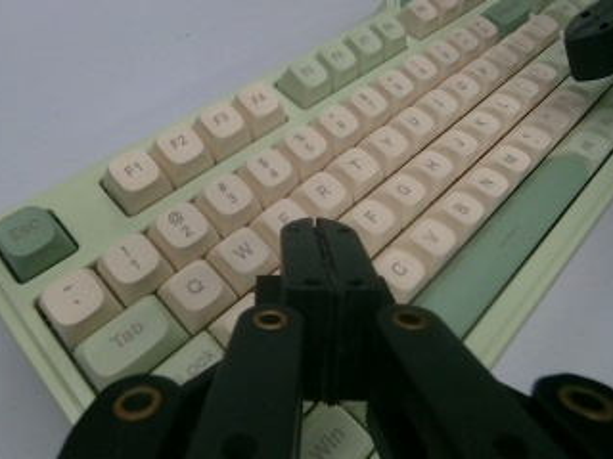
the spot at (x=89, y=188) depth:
139 millimeters
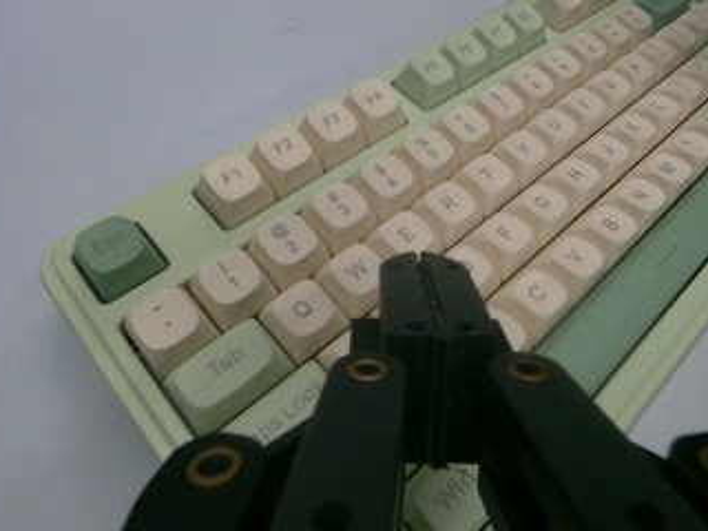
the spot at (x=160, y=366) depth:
118 millimeters
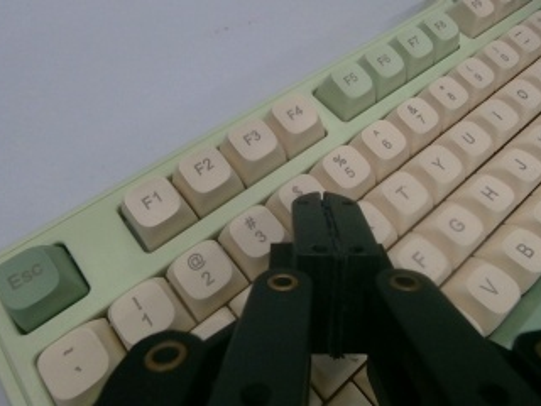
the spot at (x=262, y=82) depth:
196 millimeters
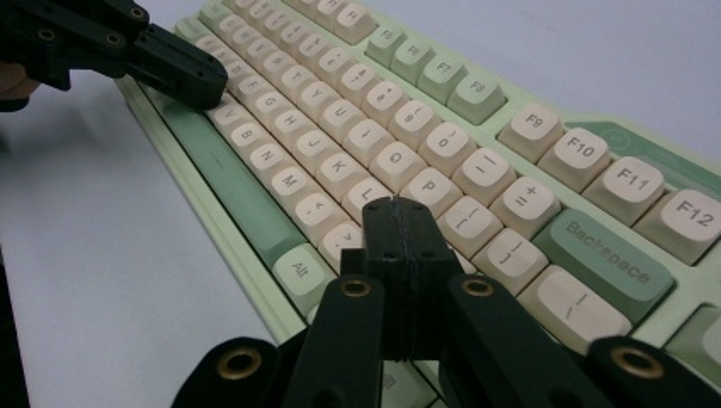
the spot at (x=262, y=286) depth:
136 millimeters
